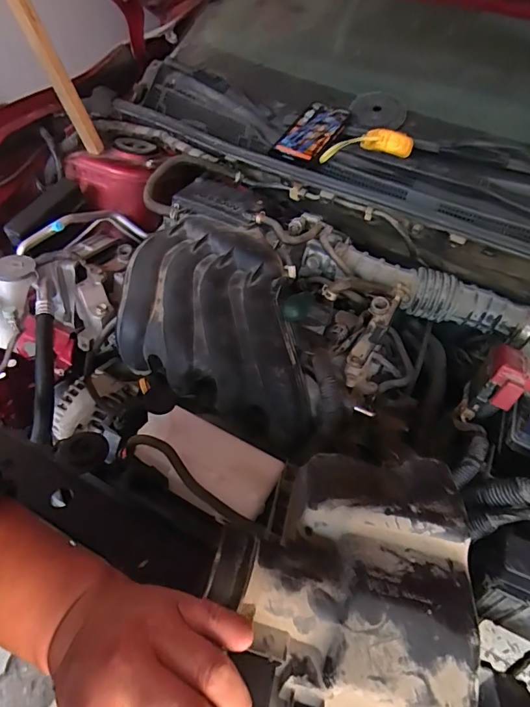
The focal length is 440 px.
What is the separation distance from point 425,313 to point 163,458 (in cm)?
48.1

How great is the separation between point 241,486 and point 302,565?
0.640 ft

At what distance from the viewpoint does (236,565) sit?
0.310 m

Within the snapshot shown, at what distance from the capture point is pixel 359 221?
0.784m

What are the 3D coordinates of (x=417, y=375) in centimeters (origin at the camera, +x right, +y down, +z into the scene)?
(27.0, 4.0, 77.0)

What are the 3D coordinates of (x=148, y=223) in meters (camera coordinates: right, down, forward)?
(-0.237, -0.264, 0.885)

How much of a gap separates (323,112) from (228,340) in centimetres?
45.7

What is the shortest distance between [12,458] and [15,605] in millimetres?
195

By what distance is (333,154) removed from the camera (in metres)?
0.699

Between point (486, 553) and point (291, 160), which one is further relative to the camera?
point (291, 160)

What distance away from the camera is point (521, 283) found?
2.425 ft

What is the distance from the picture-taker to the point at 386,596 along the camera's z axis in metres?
0.307

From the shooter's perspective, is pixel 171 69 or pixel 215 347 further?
pixel 171 69

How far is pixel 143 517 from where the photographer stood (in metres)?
0.456

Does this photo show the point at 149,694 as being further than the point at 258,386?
No

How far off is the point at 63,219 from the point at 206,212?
243 millimetres

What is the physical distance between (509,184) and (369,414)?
429mm

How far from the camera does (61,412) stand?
0.666m

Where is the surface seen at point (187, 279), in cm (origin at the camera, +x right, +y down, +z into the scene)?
(-11.6, -11.1, 65.0)

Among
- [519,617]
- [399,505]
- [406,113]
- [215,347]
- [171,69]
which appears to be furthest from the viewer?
[171,69]

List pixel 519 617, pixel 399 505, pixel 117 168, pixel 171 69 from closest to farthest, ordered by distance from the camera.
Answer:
pixel 399 505 < pixel 519 617 < pixel 117 168 < pixel 171 69

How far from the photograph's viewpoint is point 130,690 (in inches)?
9.09

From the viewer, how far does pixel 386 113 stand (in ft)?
2.537
